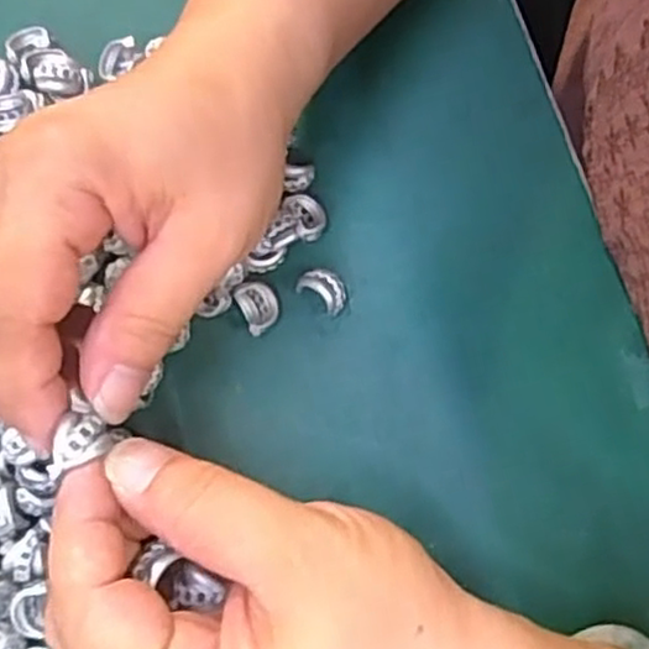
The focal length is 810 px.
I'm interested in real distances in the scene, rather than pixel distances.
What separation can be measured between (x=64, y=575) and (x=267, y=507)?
46mm

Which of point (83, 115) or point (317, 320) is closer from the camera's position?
point (83, 115)

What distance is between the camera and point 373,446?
28.6 cm

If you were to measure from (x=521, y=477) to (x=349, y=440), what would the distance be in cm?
6.1

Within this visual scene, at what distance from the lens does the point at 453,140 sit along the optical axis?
0.30m

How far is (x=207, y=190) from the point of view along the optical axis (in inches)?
8.33

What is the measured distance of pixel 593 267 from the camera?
0.930ft

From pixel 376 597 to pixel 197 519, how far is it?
0.05 metres

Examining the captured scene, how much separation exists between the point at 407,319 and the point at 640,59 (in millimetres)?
119

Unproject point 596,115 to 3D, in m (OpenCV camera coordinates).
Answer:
(0.097, -0.074, 0.273)

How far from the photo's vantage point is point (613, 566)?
0.891ft

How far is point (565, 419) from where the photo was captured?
28.1 centimetres

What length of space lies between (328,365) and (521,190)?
96 mm

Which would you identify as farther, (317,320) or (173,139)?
(317,320)

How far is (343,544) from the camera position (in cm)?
20.0

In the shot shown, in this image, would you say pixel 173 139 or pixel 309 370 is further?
pixel 309 370

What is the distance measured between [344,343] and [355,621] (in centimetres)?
11.8

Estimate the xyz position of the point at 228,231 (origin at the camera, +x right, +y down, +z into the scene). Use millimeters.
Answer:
(-25, -25, 217)

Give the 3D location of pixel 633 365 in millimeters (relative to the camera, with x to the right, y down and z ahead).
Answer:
(110, 15, 279)

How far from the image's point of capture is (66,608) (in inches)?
7.55

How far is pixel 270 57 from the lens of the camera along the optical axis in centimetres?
22.4
